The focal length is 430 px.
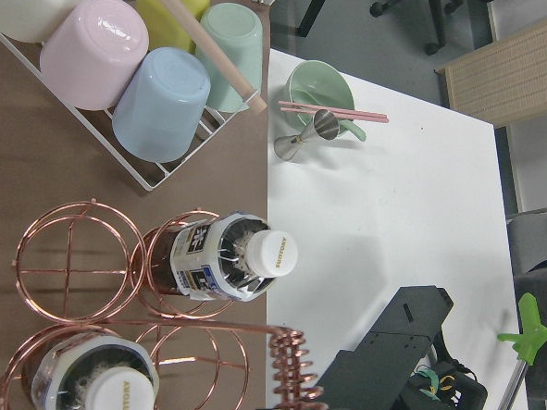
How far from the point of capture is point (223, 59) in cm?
36.3

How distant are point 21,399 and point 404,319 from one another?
1.647ft

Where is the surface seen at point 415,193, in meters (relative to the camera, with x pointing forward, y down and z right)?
(0.855, -0.022, 0.281)

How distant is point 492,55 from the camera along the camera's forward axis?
79.06 inches

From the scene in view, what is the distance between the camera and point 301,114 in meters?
0.708

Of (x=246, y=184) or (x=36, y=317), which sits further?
(x=246, y=184)

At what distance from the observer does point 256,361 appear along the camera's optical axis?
50.5cm

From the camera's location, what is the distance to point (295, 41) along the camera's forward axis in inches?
68.33

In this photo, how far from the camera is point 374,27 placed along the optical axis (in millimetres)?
1995

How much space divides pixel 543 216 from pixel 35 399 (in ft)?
6.022

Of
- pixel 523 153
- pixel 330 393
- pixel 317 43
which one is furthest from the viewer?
pixel 523 153

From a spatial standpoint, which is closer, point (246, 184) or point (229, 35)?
point (229, 35)

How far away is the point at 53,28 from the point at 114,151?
0.145 m

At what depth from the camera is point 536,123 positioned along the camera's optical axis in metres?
2.131

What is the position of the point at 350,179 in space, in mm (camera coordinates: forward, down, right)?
(775, -47, 138)

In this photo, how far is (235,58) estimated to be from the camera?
39.1 centimetres

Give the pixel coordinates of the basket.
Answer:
[205, 126]

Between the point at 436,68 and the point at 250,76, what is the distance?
2018mm
